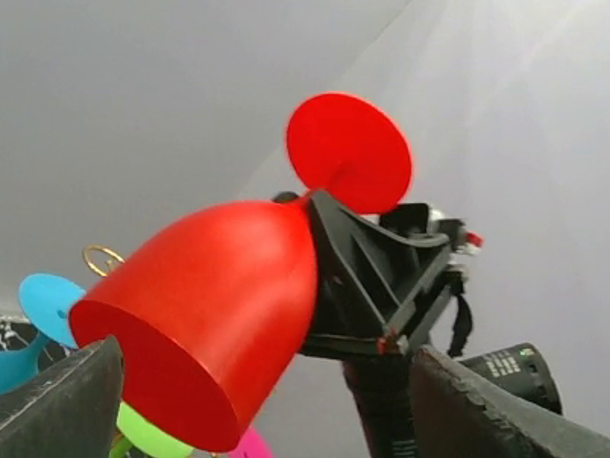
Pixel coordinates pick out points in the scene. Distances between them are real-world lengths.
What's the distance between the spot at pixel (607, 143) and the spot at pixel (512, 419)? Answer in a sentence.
My estimate is 810 millimetres.

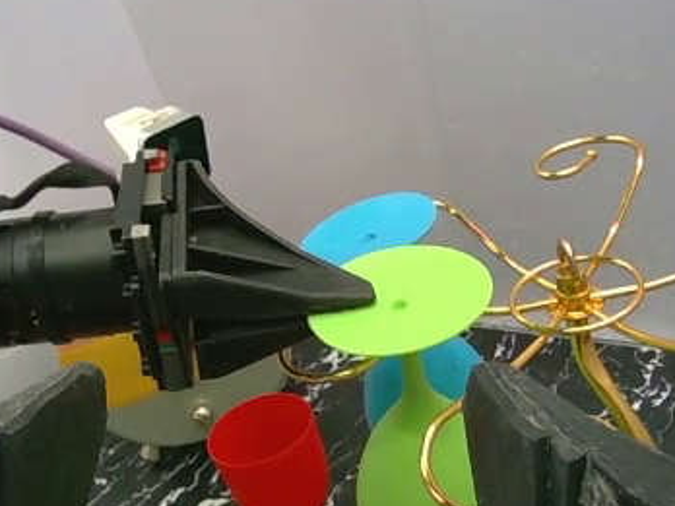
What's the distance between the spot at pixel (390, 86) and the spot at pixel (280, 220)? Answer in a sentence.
My estimate is 280 millimetres.

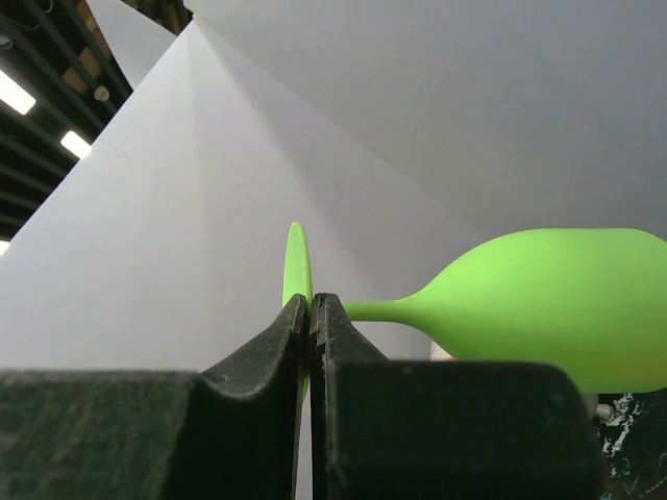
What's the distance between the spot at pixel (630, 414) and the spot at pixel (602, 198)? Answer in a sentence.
My estimate is 320 millimetres.

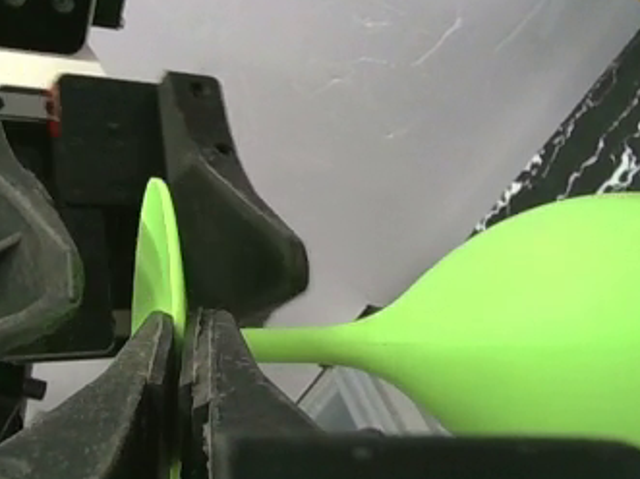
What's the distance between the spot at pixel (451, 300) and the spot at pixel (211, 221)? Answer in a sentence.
My estimate is 84 millimetres.

